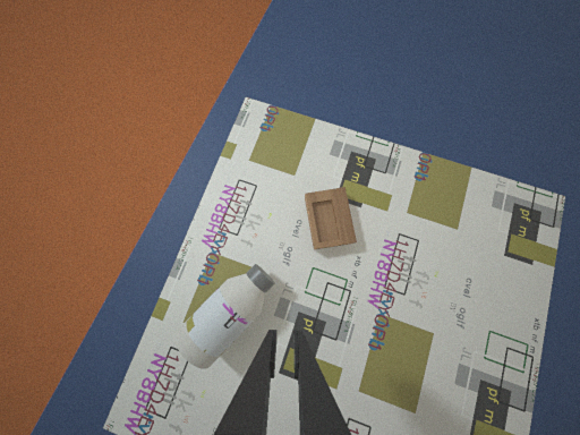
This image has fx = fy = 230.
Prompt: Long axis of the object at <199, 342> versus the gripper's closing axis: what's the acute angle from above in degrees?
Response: 47 deg

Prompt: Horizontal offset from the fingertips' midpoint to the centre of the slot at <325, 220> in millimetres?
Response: 97mm

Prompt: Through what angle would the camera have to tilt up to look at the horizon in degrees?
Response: 80 deg

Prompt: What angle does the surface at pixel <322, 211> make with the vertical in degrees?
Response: 90 deg

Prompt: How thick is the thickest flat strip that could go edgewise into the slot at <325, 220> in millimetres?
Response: 24mm

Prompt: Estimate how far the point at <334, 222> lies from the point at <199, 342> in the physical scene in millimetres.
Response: 182mm

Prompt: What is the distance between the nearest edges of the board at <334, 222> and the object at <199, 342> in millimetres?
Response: 57mm

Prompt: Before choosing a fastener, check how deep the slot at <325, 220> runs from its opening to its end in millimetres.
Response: 6mm

